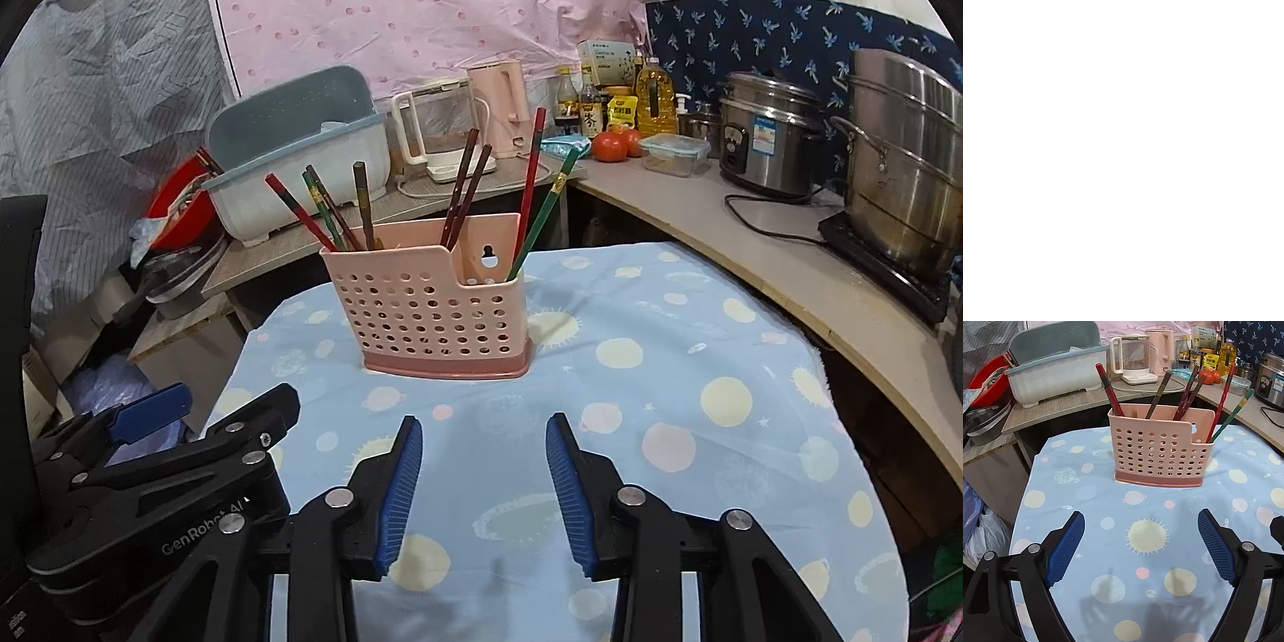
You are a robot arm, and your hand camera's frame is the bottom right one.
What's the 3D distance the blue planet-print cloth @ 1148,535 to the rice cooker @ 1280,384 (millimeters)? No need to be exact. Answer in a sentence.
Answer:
distance from the blue planet-print cloth @ 1148,535 to the rice cooker @ 1280,384 is roughly 838 mm
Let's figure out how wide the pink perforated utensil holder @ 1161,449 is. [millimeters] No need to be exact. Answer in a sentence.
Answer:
The breadth of the pink perforated utensil holder @ 1161,449 is about 178 mm.
